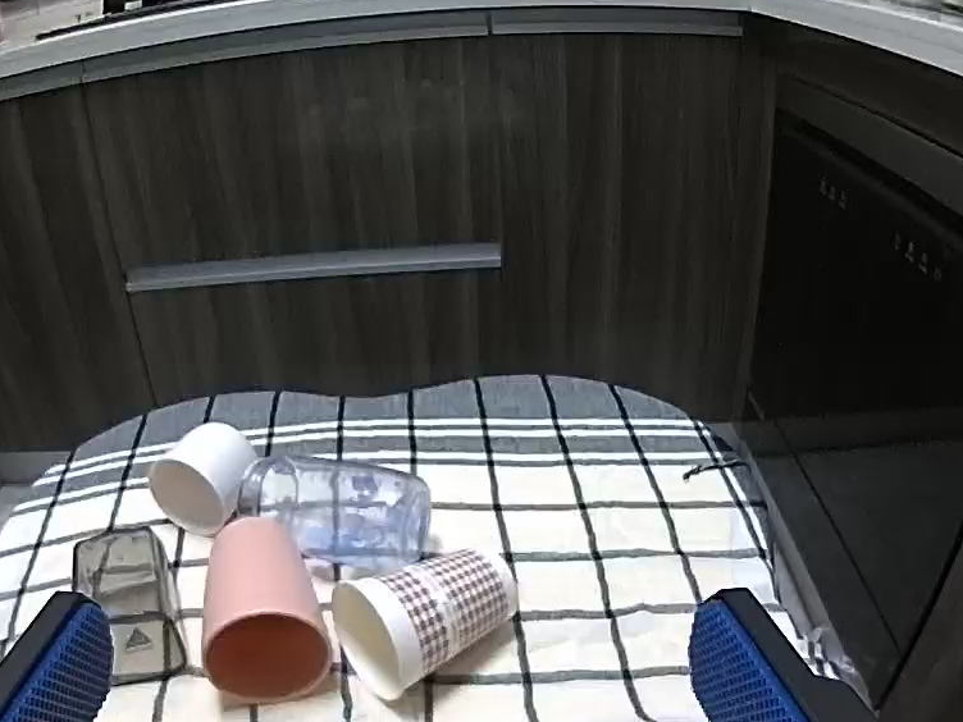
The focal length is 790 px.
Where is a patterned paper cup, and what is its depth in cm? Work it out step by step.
Position in the image: (428, 618)
Edges: (412, 565), (442, 667)
Size in the image = sqrt((442 - 412)^2 + (667 - 565)^2) = 106 px
True size ≈ 6.0 cm
Depth = focal length * true size / size in the image = 790 * 6.0 / 106 = 44.7 cm
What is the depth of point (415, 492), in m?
0.520
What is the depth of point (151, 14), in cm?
101.3
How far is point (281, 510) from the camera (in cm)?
53.6
